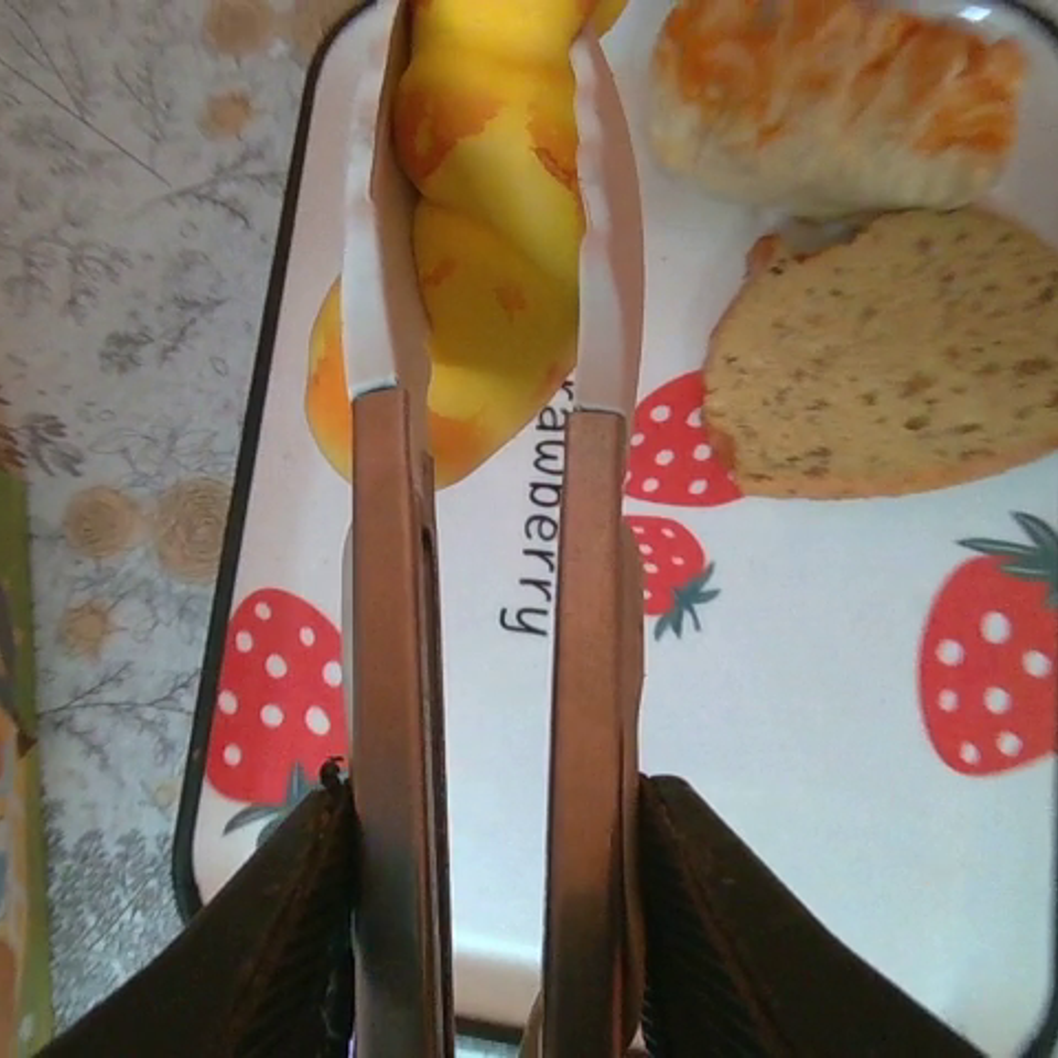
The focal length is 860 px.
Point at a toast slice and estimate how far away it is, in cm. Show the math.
Position in the image: (909, 358)
Opposite edges: (866, 223), (929, 487)
Size in pixels = √((929 − 866)² + (487 − 223)²) = 271 px
Real size ≈ 8.4 cm
Depth = focal length × real size ÷ size in pixels = 860 × 8.4 ÷ 271 = 26.7 cm
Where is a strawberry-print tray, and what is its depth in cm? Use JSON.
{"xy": [860, 684], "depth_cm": 26.8}
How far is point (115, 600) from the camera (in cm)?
30.9
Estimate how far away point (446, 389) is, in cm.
13.4
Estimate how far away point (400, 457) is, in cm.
9.8
